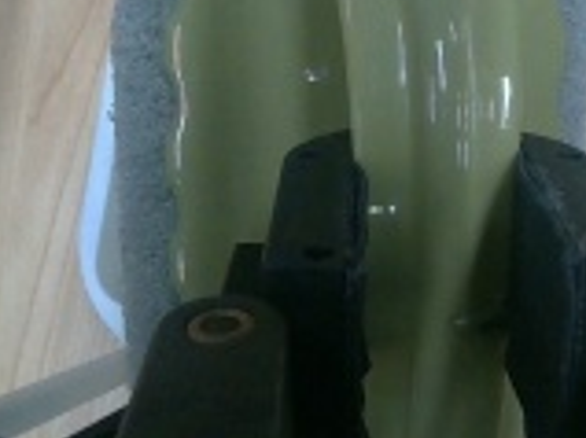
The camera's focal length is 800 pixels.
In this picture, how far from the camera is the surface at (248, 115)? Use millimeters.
117
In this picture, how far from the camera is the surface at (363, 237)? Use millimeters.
87
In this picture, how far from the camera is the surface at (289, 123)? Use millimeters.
114
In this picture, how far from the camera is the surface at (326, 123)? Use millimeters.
111
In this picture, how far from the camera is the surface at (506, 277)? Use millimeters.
99
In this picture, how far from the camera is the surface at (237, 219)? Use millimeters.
123
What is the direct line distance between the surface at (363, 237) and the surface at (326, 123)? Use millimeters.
28
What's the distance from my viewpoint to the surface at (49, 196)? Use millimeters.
249
